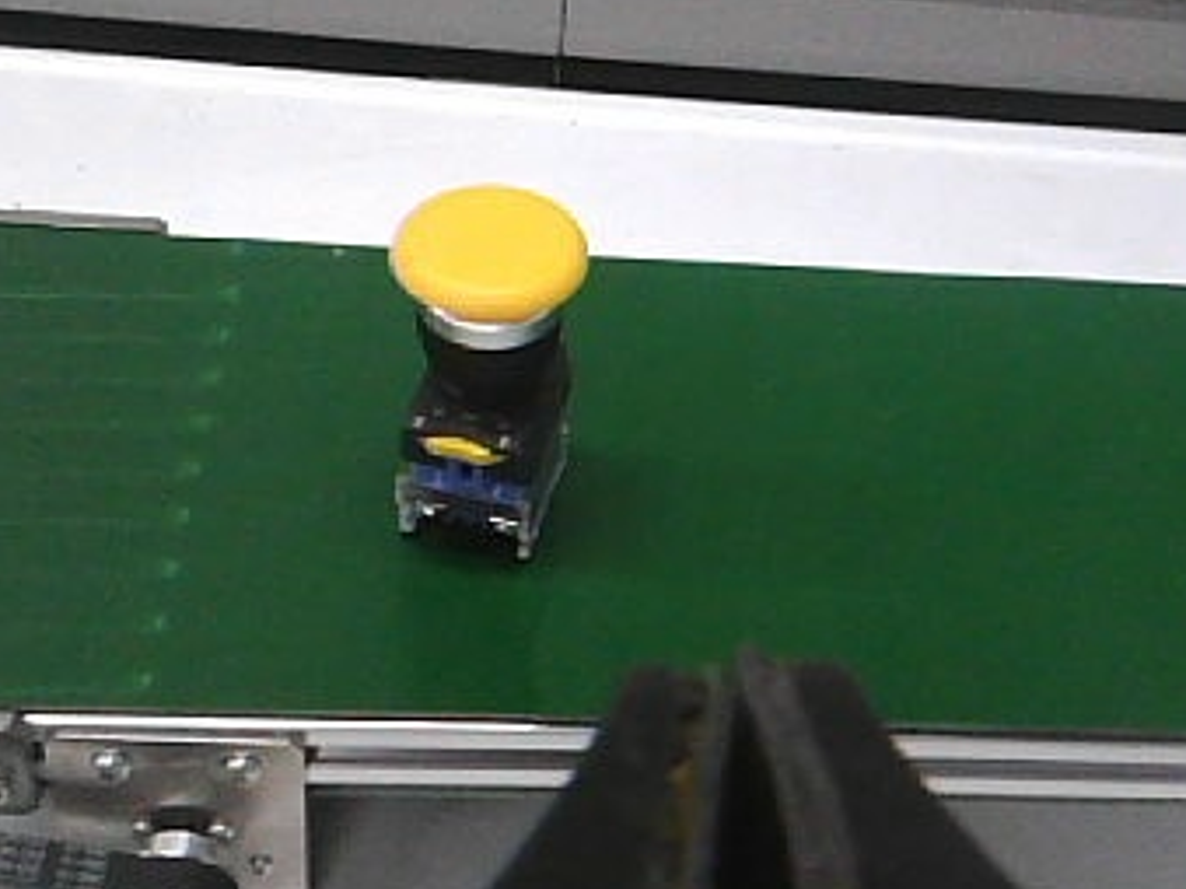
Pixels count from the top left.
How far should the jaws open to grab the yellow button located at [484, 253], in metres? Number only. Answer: 0.037
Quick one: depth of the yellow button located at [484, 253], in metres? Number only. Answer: 0.331
